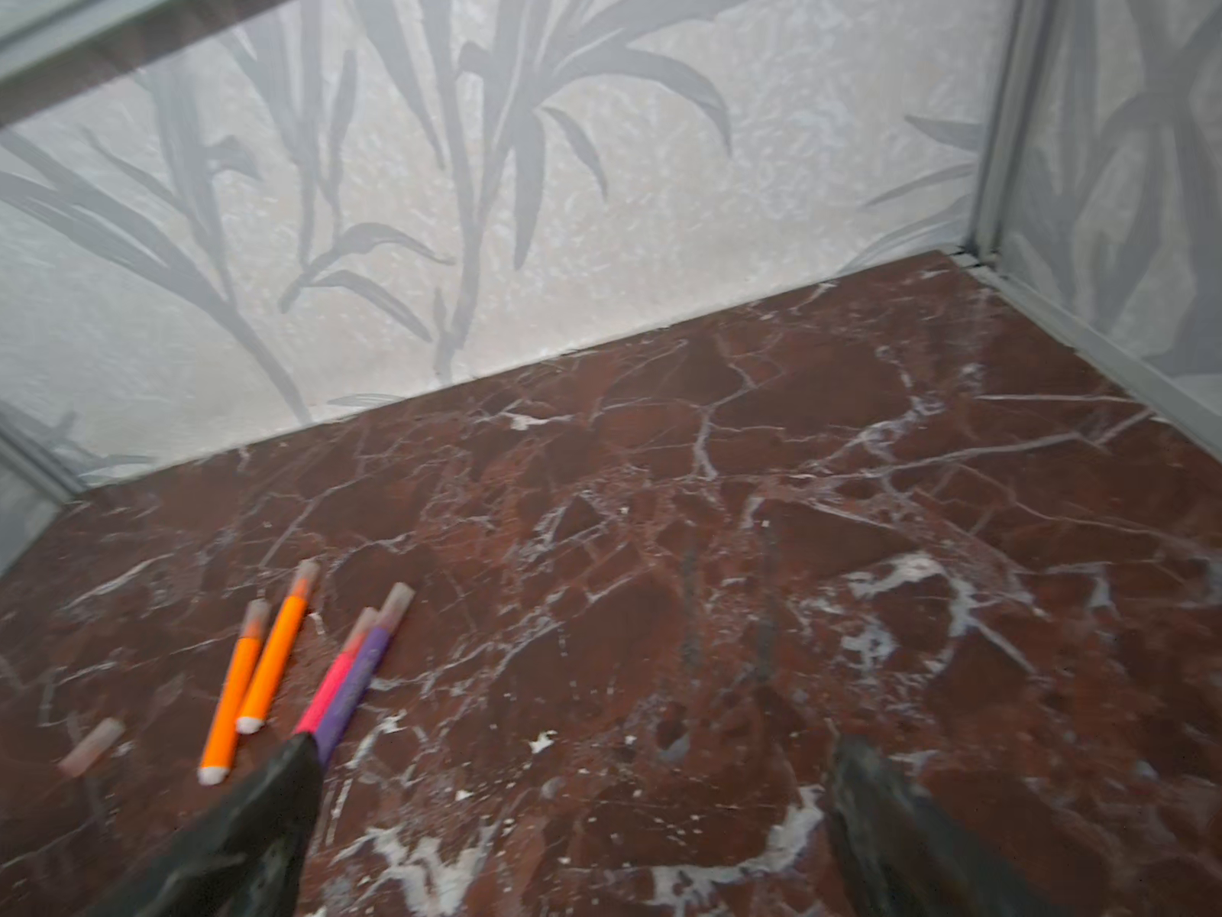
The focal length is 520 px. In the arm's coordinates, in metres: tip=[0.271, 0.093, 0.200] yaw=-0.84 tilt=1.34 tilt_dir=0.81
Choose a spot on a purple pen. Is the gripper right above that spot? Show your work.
Purple pen: at (334, 724)
Going straight down, the gripper lands: below the image
Offset right in the image ≈ -0.213 m
Offset up in the image ≈ 0.113 m
Image right, in the arm's axes = (cos(yaw), sin(yaw)) = (cos(-0.84), sin(-0.84)) = (0.667, -0.745)
Image up, in the arm's axes = (-sin(yaw), cos(yaw)) = (0.745, 0.667)
Move = offset right × image right + offset up × image up = -0.213 × (0.667, -0.745) + 0.113 × (0.745, 0.667) = (-0.058, 0.234) m
Target = tip + move = (0.271, 0.093) + (-0.058, 0.234) = (0.213, 0.327) m
Length of the move = √((-0.058)² + 0.234²) = 0.241 m
Lined up (within 0.02 m)? 0.241 ≥ 0.02, so no
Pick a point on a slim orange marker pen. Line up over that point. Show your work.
Slim orange marker pen: at (289, 622)
Going straight down, the gripper lands: below the image
Offset right in the image ≈ -0.286 m
Offset up in the image ≈ 0.197 m
Image right, in the arm's axes = (cos(yaw), sin(yaw)) = (cos(-0.84), sin(-0.84)) = (0.667, -0.745)
Image up, in the arm's axes = (-sin(yaw), cos(yaw)) = (0.745, 0.667)
Move = offset right × image right + offset up × image up = -0.286 × (0.667, -0.745) + 0.197 × (0.745, 0.667) = (-0.044, 0.344) m
Target = tip + move = (0.271, 0.093) + (-0.044, 0.344) = (0.227, 0.437) m
Length of the move = √((-0.044)² + 0.344²) = 0.347 m
Lined up to begin with (within 0.02 m)? 0.347 ≥ 0.02, so no
